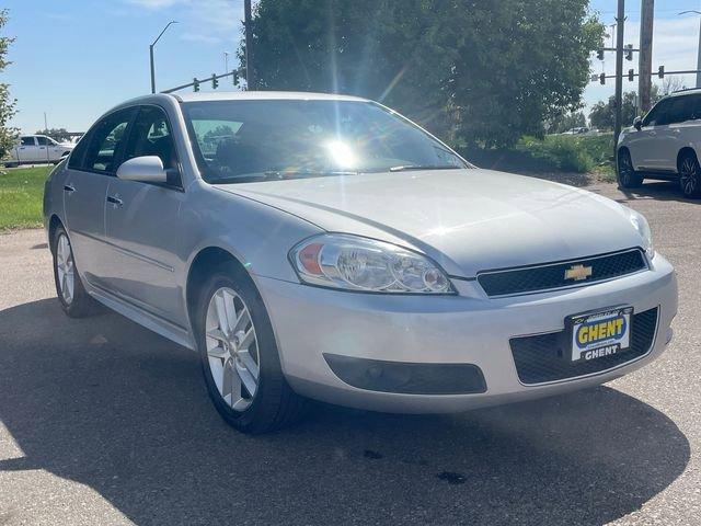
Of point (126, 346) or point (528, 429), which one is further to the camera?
point (126, 346)

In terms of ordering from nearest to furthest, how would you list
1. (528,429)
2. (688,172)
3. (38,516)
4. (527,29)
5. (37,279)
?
(38,516) < (528,429) < (37,279) < (688,172) < (527,29)

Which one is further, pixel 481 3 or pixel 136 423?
pixel 481 3

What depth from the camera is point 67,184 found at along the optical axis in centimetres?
582

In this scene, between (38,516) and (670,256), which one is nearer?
(38,516)

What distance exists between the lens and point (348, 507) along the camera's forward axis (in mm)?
2984

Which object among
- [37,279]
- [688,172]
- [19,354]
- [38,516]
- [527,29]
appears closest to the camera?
[38,516]

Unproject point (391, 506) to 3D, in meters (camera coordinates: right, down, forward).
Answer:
(0.15, 0.89, 2.98)

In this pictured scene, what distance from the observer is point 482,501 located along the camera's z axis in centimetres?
300

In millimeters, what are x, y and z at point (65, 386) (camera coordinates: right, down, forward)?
(-1583, 684, 4547)

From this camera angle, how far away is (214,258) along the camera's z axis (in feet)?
12.5

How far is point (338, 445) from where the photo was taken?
3.57 metres

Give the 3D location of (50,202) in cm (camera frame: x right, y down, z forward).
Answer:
(-227, -46, 621)

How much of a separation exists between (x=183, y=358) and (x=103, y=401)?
0.81 m

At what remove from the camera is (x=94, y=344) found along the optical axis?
540 centimetres

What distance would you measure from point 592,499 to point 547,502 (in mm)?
166

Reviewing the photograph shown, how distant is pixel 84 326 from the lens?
593 cm

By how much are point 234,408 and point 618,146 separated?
14082 mm

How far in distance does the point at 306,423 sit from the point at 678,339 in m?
2.58

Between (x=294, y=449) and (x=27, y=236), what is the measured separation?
898 centimetres

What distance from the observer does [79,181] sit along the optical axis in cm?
561

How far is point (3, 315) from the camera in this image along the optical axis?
6375 millimetres

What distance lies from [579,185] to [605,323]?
16.3 metres
